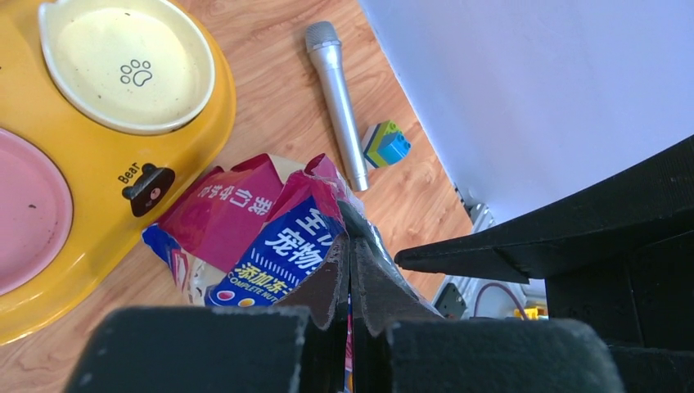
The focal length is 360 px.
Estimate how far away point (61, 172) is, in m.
0.274
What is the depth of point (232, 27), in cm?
42.1
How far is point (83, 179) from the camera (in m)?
0.281
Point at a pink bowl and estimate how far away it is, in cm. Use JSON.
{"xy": [34, 191], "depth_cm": 27.7}
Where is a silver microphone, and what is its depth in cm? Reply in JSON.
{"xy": [324, 44], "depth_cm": 45.8}
